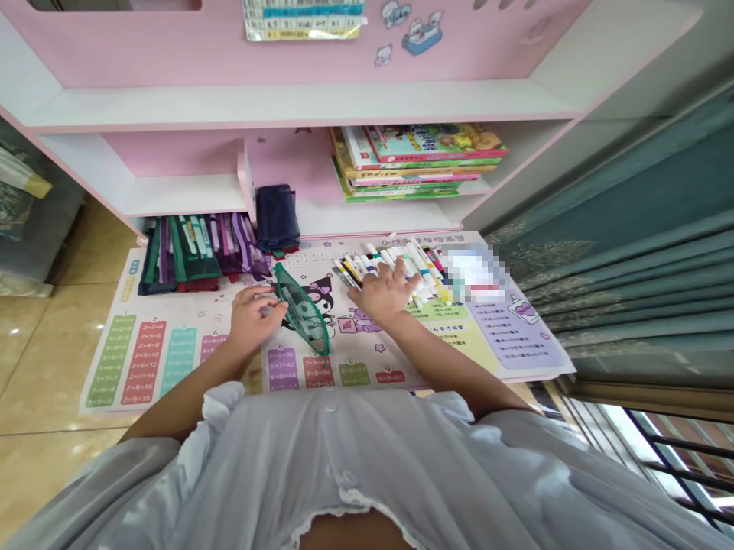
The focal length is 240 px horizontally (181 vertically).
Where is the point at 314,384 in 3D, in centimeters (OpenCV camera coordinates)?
(-8.5, 23.7, 38.1)

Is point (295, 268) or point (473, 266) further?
point (473, 266)

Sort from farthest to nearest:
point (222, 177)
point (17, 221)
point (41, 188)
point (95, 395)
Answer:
point (41, 188), point (17, 221), point (222, 177), point (95, 395)

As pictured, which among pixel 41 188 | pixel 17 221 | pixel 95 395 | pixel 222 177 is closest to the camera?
pixel 95 395

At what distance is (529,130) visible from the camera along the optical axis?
1.546ft

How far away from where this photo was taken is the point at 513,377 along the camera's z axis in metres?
0.518

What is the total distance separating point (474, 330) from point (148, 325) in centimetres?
61.0

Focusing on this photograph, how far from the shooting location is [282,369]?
1.231ft

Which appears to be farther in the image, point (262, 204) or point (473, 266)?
point (473, 266)

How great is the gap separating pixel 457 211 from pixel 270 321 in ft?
1.939

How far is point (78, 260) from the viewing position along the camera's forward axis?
2.684 ft

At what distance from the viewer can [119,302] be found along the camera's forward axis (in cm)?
33.3

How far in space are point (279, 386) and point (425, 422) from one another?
0.770ft

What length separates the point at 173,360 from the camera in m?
0.322

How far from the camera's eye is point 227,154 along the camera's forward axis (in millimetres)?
421

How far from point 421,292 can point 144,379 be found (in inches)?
20.54

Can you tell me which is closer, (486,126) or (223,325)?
(223,325)

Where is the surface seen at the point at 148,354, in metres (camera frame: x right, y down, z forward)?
(-0.361, 0.183, 0.311)

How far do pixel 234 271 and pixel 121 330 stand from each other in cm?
24.7

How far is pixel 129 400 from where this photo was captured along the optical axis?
0.272m

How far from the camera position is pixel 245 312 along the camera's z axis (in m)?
0.315

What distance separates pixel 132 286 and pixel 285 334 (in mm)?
335

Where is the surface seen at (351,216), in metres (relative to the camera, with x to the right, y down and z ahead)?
(-0.043, -0.201, 0.623)
